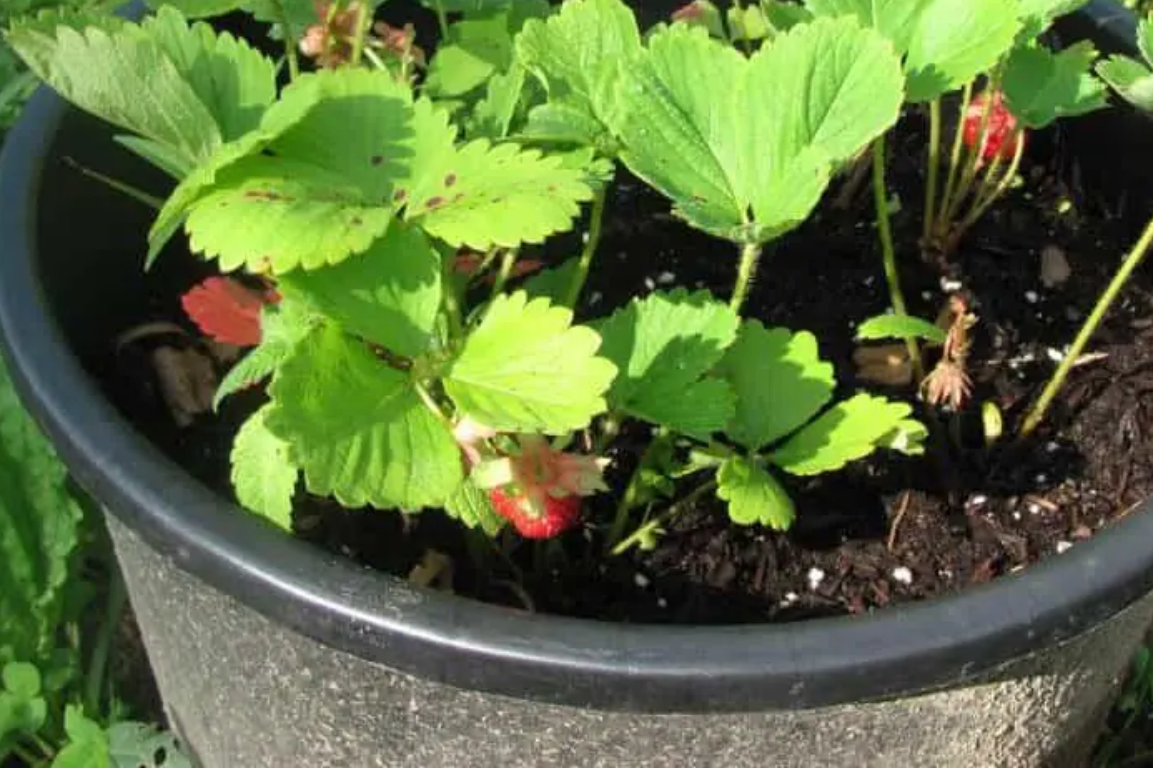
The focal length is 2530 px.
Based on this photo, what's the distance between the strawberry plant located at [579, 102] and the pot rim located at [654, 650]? Around 155 mm, point to point.
